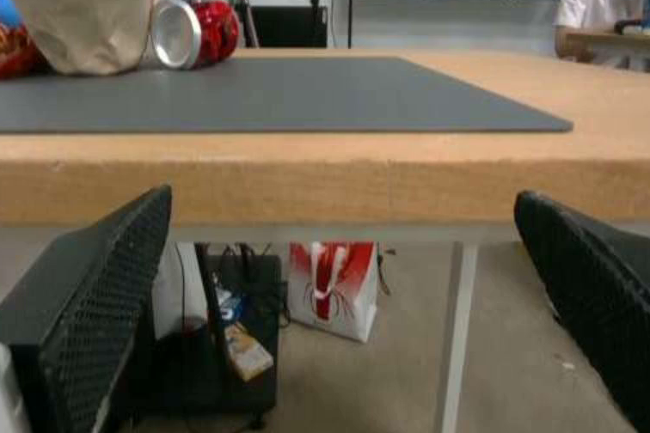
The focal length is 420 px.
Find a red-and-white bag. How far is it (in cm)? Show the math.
Position in the image: (334, 275)
Endpoints: (288, 292), (377, 292)
Size in the image = 377 − 288 = 89 px
Real size ≈ 30.3 cm
Depth = focal length × real size / size in the image = 420 × 30.3 / 89 = 143.0 cm
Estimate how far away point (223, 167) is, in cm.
16.2
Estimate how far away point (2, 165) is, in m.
0.160
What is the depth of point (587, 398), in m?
1.179
